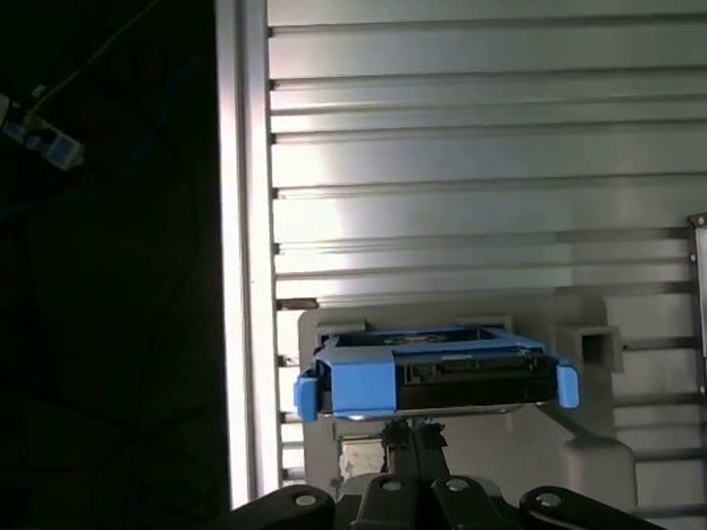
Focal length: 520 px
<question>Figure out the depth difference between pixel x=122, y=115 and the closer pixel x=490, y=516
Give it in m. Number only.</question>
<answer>1.12</answer>
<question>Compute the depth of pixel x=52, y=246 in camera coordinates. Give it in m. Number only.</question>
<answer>1.21</answer>
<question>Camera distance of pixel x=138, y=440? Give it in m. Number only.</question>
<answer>1.20</answer>
